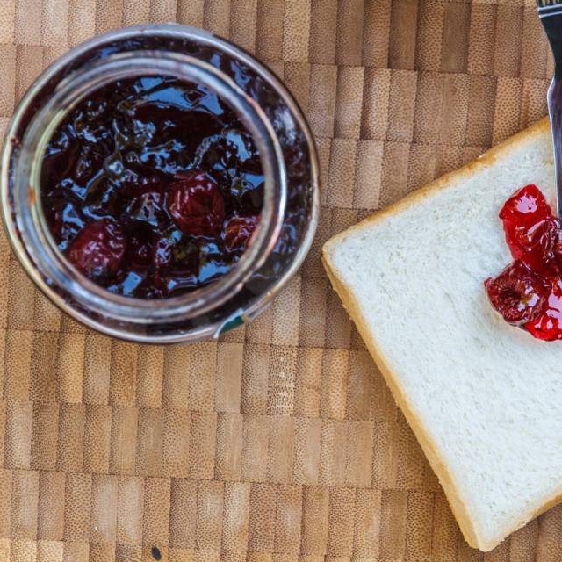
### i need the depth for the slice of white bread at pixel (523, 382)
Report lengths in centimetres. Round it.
31 centimetres, roughly.

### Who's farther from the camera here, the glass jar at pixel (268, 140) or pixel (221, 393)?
I'd go with pixel (221, 393).

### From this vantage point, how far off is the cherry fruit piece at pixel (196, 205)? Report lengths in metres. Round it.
0.24 metres, roughly.

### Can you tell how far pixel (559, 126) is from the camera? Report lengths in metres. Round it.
Looks like 0.31 metres.

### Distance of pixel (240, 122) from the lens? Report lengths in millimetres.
It's 250 millimetres away.

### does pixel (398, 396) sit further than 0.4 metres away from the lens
Nope

